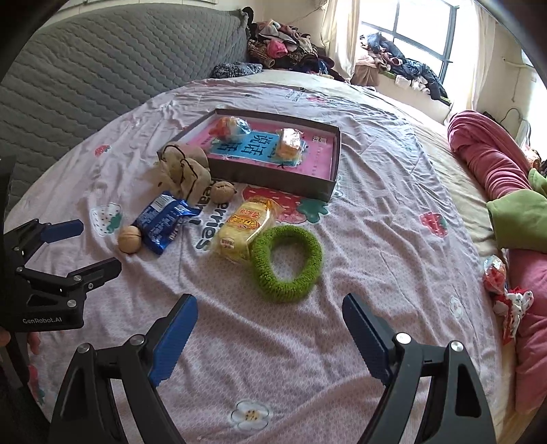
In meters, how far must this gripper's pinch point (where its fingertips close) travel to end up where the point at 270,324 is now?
0.055

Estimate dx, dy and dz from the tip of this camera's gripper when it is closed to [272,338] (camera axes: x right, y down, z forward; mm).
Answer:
(0, 44, 29)

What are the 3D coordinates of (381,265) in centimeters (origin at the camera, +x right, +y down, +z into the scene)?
(12.7, 3.1, 21.8)

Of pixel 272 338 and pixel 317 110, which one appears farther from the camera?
pixel 317 110

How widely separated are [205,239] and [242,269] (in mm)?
60

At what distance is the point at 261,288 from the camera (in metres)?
0.174

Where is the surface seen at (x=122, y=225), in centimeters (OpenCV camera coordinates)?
(-20.3, -1.8, 23.3)

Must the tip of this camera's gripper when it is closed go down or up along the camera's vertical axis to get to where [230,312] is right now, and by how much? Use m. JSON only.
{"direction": "down", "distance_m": 0.026}

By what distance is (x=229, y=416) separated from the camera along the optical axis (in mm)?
117

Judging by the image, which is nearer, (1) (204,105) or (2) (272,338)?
(2) (272,338)

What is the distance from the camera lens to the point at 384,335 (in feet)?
0.238

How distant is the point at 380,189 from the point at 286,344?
0.946ft

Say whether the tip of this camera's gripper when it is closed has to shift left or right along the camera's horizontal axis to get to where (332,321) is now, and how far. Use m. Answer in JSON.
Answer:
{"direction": "right", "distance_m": 0.054}

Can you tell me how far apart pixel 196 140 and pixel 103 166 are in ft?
0.703

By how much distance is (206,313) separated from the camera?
16.9 cm

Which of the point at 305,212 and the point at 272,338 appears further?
the point at 305,212

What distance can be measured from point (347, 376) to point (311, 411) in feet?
0.137

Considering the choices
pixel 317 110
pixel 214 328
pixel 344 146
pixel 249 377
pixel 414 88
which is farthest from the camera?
pixel 414 88

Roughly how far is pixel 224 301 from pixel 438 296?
0.812 ft

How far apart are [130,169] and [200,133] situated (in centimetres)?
17.4

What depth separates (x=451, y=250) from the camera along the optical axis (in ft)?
0.796

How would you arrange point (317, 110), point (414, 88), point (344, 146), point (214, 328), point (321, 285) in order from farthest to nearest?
point (414, 88), point (317, 110), point (344, 146), point (321, 285), point (214, 328)

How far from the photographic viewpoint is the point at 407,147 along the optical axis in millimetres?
458

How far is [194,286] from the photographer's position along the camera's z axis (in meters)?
0.187

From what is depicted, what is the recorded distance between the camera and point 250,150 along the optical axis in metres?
0.361

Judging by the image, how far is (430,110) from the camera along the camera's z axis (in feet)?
5.662

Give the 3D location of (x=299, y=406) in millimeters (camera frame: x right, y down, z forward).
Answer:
(22, 131, 125)
